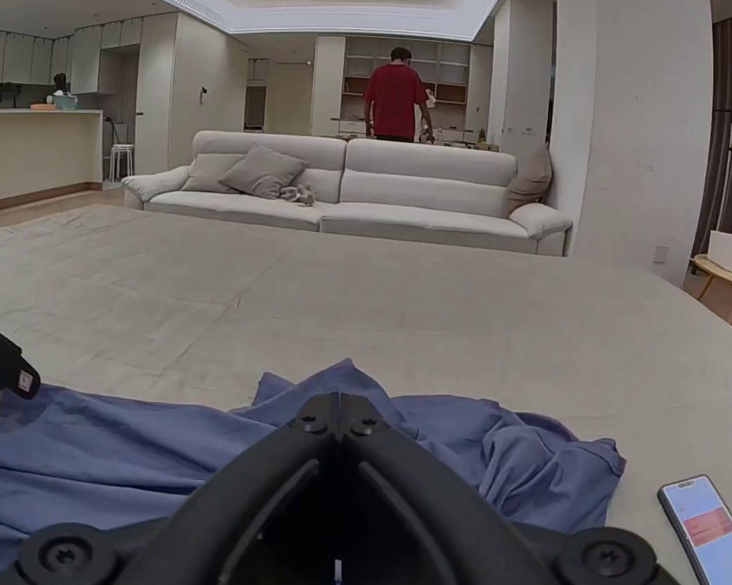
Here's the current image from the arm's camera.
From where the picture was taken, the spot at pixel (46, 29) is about 11.5 feet away.
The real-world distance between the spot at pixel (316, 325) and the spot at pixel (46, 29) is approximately 21.6 feet.
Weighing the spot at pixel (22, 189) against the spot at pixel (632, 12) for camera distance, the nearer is the spot at pixel (632, 12).
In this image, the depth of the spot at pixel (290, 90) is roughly 20.3 feet.
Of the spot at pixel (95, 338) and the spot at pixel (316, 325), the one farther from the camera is the spot at pixel (316, 325).
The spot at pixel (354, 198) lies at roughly 8.0 feet from the camera.
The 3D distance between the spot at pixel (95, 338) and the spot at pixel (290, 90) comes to 22.3 feet.
